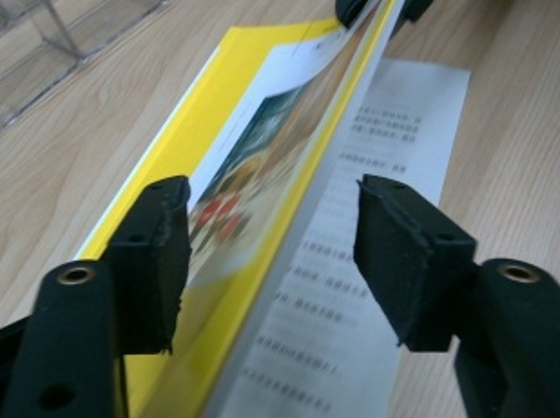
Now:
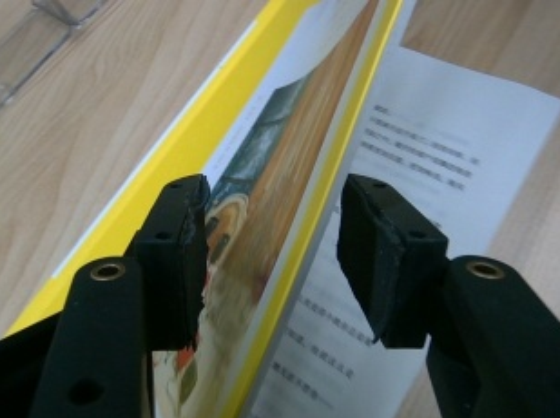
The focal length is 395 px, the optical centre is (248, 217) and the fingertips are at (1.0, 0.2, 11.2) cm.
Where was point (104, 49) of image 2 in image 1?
[107, 81]
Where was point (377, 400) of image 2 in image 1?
[375, 400]
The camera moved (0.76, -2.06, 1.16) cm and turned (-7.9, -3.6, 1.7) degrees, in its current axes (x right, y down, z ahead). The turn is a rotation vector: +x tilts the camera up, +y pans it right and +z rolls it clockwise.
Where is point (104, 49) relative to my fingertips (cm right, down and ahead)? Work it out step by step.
In image 1: (107, 81)
Lens distortion: small
Without the rotation = (107, 81) rotated by (7.9, 3.6, -1.7) degrees = (122, 24)
Shift in y = 24 - 49 = -25 px
Pixels from centre = 24 - 217 = -193 px
Depth = (focal length * move down - pixels from centre * move ahead) / shift = (395 * (-2.06) - (-193) * 1.16) / (-25) = (-813.7 - (-223.88)) / (-25) = -589.82 / (-25) = 23.6 cm
Right of the camera = (x - centre x) * depth / focal length = (104 - 248) * 23.6 / 395 = -8.6 cm
Down from the camera = (y - centre y) * depth / focal length = (49 - 217) * 23.6 / 395 = -10.0 cm
From the fingertips = (right, down, depth) - fingertips = (-8.6, -10.0, 23.6) - (1.0, 0.2, 11.2) = (-9.6, -10.2, 12.4) cm
Between the fingers? no
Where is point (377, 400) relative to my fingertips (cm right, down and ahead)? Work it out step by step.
In image 1: (375, 400)
Lens distortion: small
Without the rotation = (375, 400) rotated by (7.9, 3.6, -1.7) degrees = (400, 337)
Shift in y = 337 - 400 = -63 px
Pixels from centre = 337 - 217 = 120 px
Depth = (focal length * move down - pixels from centre * move ahead) / shift = (395 * (-2.06) - 120 * 1.16) / (-63) = (-813.7 - 139.2) / (-63) = -952.9 / (-63) = 15.1 cm
Right of the camera = (x - centre x) * depth / focal length = (377 - 248) * 15.1 / 395 = 4.9 cm
Down from the camera = (y - centre y) * depth / focal length = (400 - 217) * 15.1 / 395 = 7.0 cm
From the fingertips = (right, down, depth) - fingertips = (4.9, 7.0, 15.1) - (1.0, 0.2, 11.2) = (3.9, 6.8, 3.9) cm
Between the fingers? no
